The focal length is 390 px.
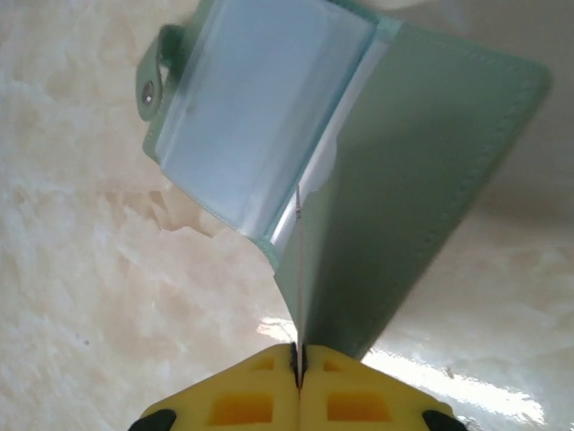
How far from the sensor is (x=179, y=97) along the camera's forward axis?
0.598 feet

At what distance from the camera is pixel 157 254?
21.2 cm

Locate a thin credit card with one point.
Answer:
[299, 274]

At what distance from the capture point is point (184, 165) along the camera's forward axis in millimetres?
186

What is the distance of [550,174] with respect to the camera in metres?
0.120

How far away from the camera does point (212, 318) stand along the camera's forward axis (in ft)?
0.652

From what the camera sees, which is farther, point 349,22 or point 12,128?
point 12,128

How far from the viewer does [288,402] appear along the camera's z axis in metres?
0.065

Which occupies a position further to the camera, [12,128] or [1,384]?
[1,384]

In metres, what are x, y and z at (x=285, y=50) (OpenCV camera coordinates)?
(-0.001, -0.064, 0.152)

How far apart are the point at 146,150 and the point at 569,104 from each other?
182 millimetres

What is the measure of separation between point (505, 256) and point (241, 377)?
101 millimetres

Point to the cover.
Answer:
(418,165)

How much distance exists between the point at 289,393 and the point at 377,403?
0.62 inches

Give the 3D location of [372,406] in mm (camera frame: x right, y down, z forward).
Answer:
(15, 35, 70)

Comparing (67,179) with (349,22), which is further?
(67,179)

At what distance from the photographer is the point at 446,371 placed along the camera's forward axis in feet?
0.473

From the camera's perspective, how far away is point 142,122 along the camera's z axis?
0.205m
